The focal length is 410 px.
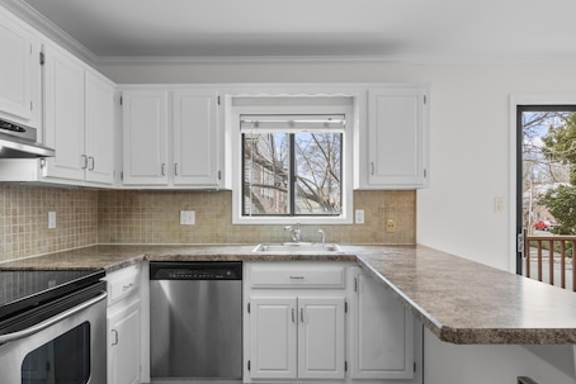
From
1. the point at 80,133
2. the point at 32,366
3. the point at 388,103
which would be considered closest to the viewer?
the point at 32,366

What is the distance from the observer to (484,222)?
3302mm

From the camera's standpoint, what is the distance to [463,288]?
1.48m

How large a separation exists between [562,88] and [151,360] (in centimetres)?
376

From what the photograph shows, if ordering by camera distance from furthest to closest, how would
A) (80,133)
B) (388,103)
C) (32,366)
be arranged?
(388,103) → (80,133) → (32,366)

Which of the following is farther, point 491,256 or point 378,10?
point 491,256

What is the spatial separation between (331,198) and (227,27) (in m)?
1.55

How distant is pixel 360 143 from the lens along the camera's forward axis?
302 centimetres

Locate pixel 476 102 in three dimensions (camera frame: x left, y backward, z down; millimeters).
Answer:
(-1542, -3341, -732)

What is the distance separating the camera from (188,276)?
8.70 feet

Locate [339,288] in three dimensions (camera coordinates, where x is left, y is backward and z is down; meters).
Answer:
(-0.34, -2.66, 0.64)

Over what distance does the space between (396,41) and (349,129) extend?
0.74 m

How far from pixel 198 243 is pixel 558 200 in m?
3.04

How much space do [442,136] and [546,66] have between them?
1014 mm

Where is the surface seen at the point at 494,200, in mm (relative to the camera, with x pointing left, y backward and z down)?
(-1689, -3310, 76)

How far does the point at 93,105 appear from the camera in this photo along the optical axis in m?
2.68

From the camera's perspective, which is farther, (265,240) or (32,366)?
(265,240)

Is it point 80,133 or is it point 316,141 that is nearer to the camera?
point 80,133

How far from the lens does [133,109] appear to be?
3024mm

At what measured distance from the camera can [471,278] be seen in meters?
1.68

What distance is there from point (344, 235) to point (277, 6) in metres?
1.74

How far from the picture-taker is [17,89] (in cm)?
195

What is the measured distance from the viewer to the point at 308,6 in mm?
2542
